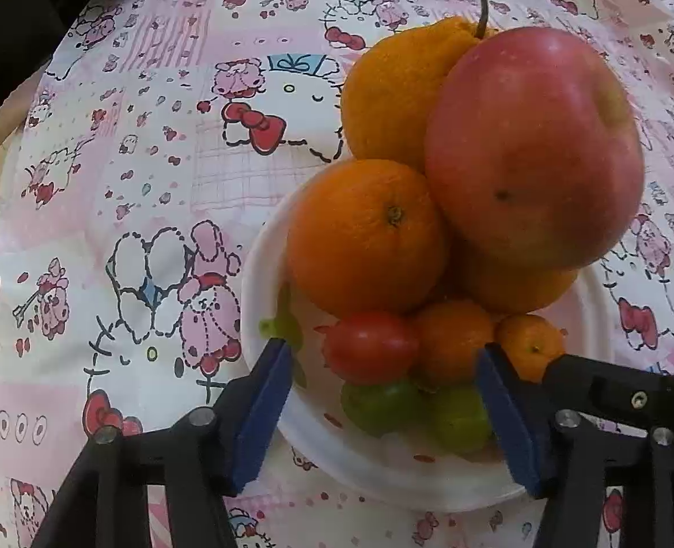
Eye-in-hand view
> Find the depth of the pink cartoon-print tablecloth at (151,233). Tell me briefly.
That's 7.3 inches.
> Going by depth from the camera, is pixel (657,388) the nearer one relative to the white plate at (382,469)? Return a boolean.
true
> Say how far the red apple at (534,147) is from the cherry tomato at (370,346). Tell me briefly.
Roughly 3.3 inches.
> The white plate at (382,469) is how far from the pink cartoon-print tablecloth at (151,233)? Tell me briefly.
Estimated: 6.8 inches.
